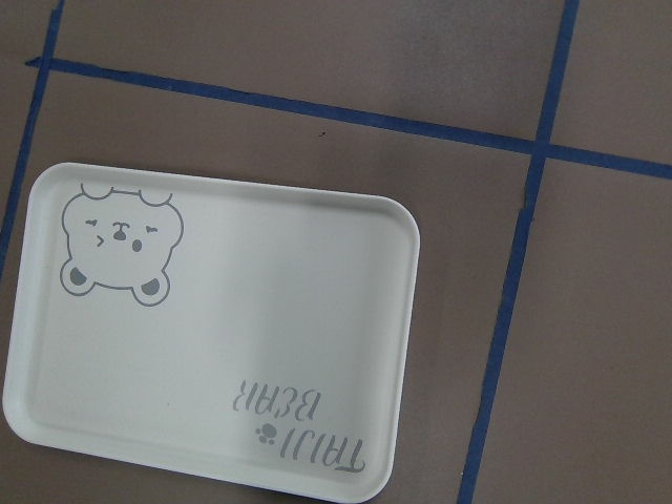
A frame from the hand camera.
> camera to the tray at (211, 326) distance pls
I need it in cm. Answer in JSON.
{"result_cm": 37.5}
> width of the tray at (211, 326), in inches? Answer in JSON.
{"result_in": 12.2}
